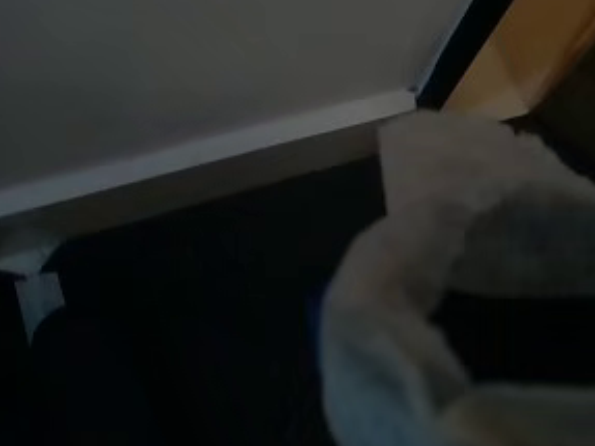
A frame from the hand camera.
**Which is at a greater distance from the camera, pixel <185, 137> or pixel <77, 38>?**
pixel <185, 137>

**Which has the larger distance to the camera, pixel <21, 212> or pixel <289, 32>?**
pixel <21, 212>

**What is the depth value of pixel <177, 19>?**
432 mm

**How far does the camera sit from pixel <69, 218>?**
602 mm

